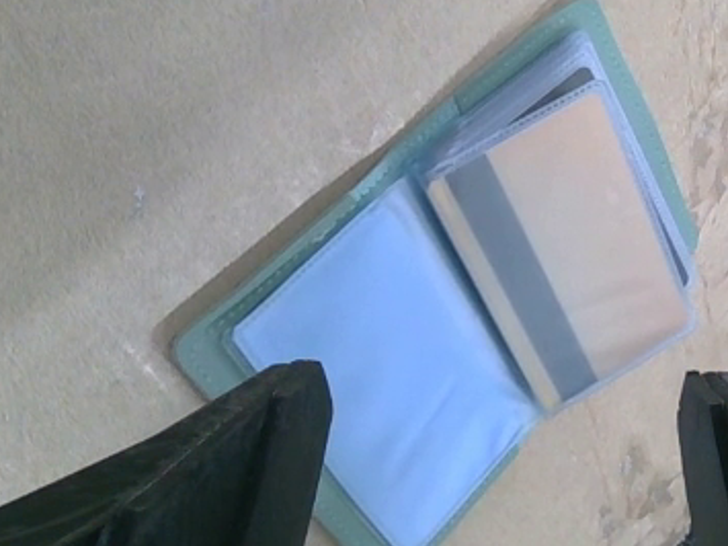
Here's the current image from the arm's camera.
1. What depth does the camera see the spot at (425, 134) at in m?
0.246
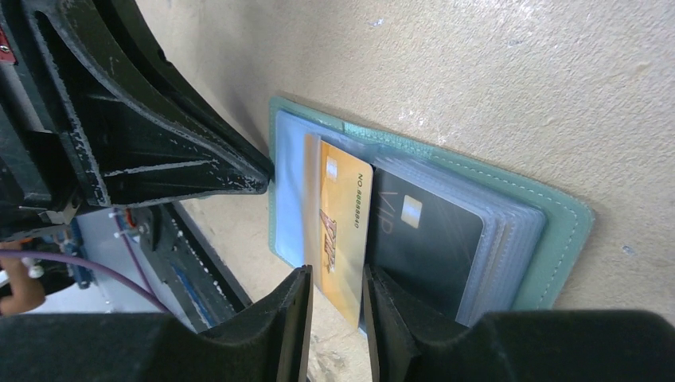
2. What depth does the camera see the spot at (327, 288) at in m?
0.180
